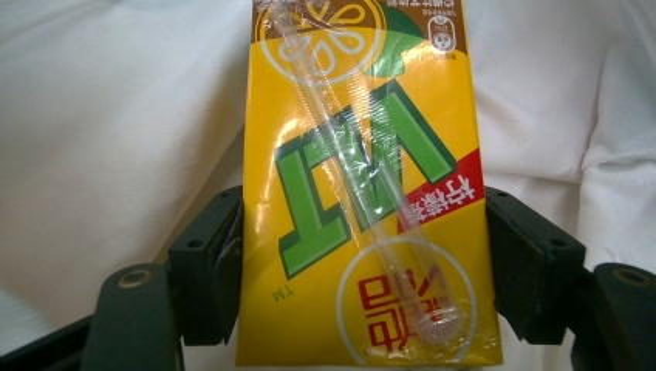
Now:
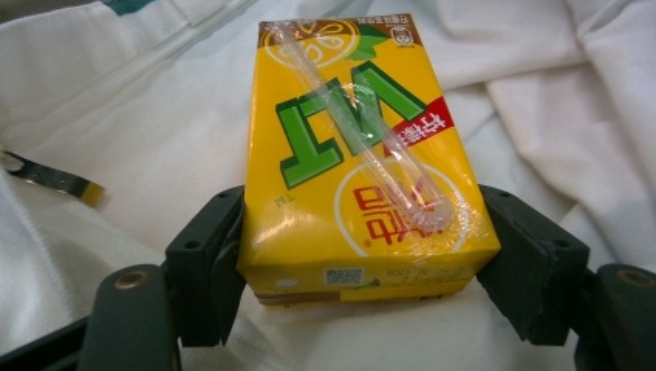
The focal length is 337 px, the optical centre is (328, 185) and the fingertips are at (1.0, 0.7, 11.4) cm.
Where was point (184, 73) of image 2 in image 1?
[126, 27]
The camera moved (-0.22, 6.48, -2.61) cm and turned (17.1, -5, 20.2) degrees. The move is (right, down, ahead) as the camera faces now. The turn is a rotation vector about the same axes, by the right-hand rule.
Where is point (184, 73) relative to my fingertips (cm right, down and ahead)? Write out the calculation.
In image 1: (126, 27)
Lens distortion: small
Corrected for the turn = (126, 27) rotated by (-17.1, 5, -20.2) degrees = (153, 204)
Parallax in y = 204 − 73 = 131 px
Pixels from centre = 204 − 185 = 19 px
Depth = (focal length × move down − pixels from centre × move ahead) ÷ parallax = (337 × 6.48 − 19 × (-2.61)) ÷ 131 = (2183.76 − (-49.59)) ÷ 131 = 2233.35 ÷ 131 = 17.0 cm
Right of the camera = (x − centre x) × depth ÷ focal length = (184 − 328) × 17.0 ÷ 337 = -7.3 cm
Down from the camera = (y − centre y) × depth ÷ focal length = (73 − 185) × 17.0 ÷ 337 = -5.6 cm
From the fingertips = (right, down, depth) − fingertips = (-7.3, -5.6, 17.0) − (1.0, 0.7, 11.4) = (-8.3, -6.3, 5.6) cm
If I closed now, would that point be between the fingertips? no
